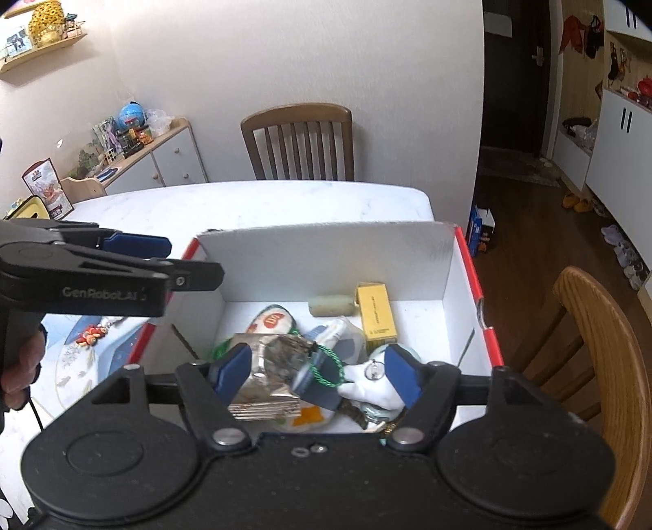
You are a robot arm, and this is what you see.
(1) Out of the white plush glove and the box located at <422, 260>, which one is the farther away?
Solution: The box.
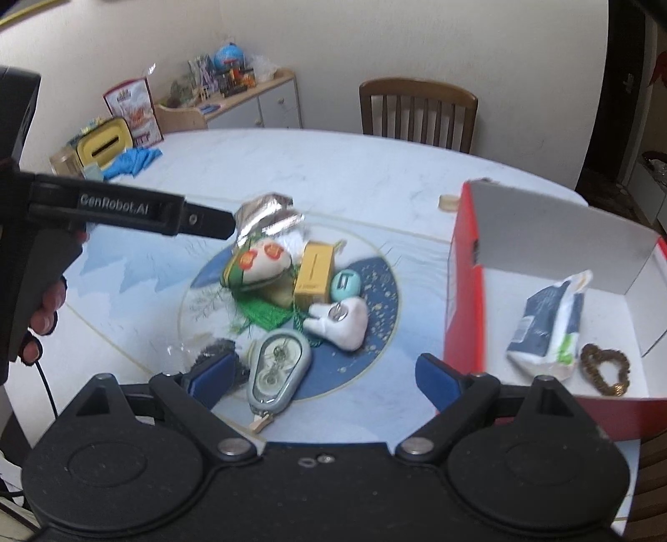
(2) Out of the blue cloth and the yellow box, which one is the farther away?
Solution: The blue cloth.
